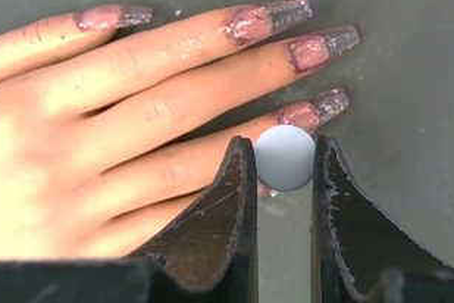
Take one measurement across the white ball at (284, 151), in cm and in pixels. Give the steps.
True span ≈ 1.5 cm
Edges: (284, 125), (284, 190)
Span in the image = 190 - 125 = 65 px
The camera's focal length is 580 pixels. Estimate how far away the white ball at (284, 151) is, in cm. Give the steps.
Distance from the camera = focal length × true span / span in the image = 580 × 1.5 / 65 = 13.4 cm
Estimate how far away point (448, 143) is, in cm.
18.4
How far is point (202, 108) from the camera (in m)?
0.17
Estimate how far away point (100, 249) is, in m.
0.19
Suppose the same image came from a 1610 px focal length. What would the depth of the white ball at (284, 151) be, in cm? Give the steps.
Distance from the camera = focal length × true span / span in the image = 1610 × 1.5 / 65 = 37.2 cm
